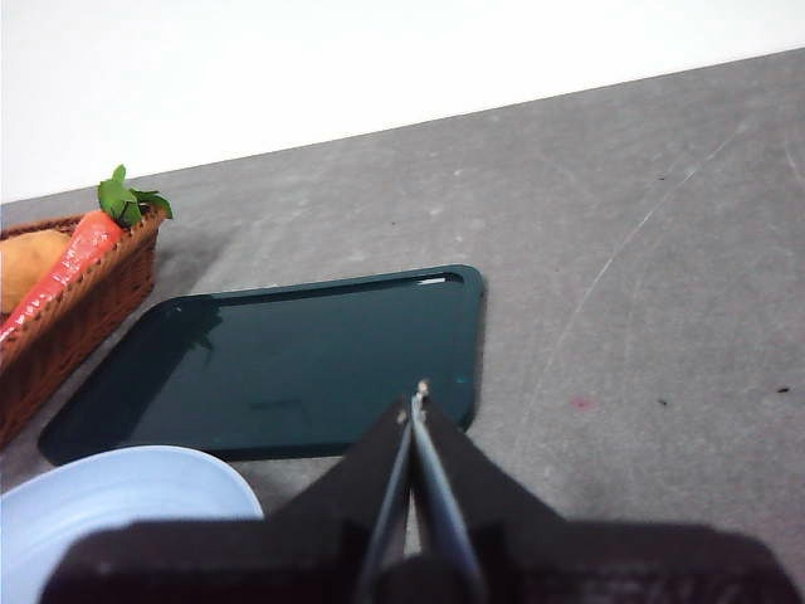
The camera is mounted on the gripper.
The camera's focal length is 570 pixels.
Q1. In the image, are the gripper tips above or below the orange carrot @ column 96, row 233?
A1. In the image, the gripper tips are below the orange carrot @ column 96, row 233.

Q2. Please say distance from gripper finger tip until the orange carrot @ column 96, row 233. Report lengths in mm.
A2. Close to 420 millimetres.

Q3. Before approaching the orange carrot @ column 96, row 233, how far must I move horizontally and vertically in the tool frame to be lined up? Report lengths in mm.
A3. Go 250 millimetres to the left and 42 millimetres down.

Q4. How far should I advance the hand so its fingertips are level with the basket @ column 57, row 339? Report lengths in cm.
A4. It's 24.4 centimetres.

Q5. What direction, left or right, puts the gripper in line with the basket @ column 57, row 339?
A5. Easy: left.

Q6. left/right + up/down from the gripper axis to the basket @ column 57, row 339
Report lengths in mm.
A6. The sideways and vertical offset from the gripper's axis to the basket @ column 57, row 339 is 239 millimetres to the left and 91 millimetres down.

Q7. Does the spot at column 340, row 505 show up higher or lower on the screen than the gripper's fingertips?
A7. In the photo, the spot at column 340, row 505 appears lower than the gripper's fingertips.

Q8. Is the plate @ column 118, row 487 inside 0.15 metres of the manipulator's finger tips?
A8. No

